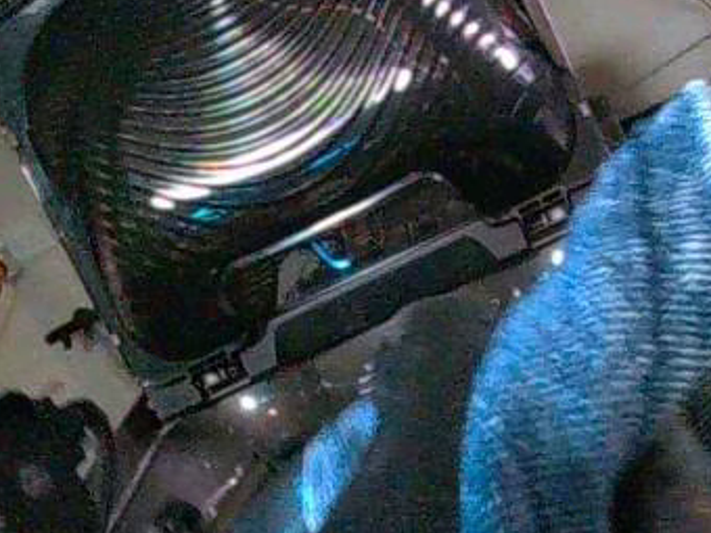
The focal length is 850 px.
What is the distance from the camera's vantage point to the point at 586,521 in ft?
0.193

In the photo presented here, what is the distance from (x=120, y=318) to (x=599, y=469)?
839mm

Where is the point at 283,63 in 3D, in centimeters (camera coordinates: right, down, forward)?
(-6.2, -17.8, 76.2)

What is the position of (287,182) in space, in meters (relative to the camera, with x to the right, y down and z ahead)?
(-0.061, -0.075, 0.778)

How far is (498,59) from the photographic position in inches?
28.50

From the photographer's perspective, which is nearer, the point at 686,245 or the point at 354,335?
the point at 686,245

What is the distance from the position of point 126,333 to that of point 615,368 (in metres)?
0.841

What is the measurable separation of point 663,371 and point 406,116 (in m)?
0.695

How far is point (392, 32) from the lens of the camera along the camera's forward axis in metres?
0.739

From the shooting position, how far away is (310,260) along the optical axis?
2.702 ft

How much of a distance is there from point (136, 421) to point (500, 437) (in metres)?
0.896

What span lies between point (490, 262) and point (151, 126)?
0.333 m

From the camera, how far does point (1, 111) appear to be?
2.809 ft

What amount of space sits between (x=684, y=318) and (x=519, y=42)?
0.699 m

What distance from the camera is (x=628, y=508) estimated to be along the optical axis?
2.45 inches

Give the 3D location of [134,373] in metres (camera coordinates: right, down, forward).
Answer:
(-0.222, 0.108, 0.880)

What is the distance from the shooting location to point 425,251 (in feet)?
2.602

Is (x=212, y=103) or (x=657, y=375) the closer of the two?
(x=657, y=375)

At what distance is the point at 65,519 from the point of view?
20.0 centimetres

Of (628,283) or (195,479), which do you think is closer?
(628,283)

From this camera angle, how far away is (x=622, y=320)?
0.064 m
